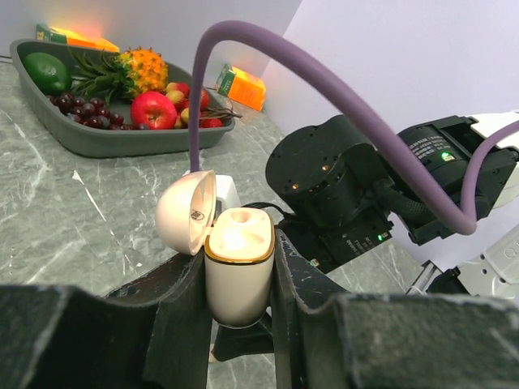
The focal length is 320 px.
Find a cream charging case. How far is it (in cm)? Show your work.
Location: (237, 242)
Edges: (182, 177), (267, 304)
Size in the image = sqrt((267 - 182)^2 + (304 - 177)^2) = 153 px
Actual size: about 5.2 cm
Distance = focal length * actual size / size in the image = 320 * 5.2 / 153 = 10.9 cm
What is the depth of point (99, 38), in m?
0.649
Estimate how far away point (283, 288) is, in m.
0.083
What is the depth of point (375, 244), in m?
0.249
